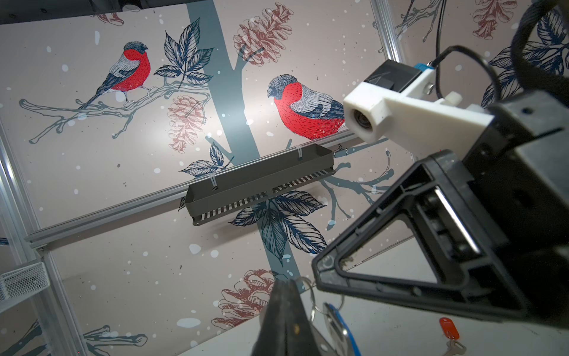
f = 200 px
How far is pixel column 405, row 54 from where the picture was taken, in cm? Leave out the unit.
71.3
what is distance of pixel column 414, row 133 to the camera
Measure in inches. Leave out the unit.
5.0
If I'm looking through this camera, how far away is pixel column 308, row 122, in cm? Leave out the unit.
71.1
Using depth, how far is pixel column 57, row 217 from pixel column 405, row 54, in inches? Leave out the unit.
46.2
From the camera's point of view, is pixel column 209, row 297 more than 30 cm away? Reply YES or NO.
YES
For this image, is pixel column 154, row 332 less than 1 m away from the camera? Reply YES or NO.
YES
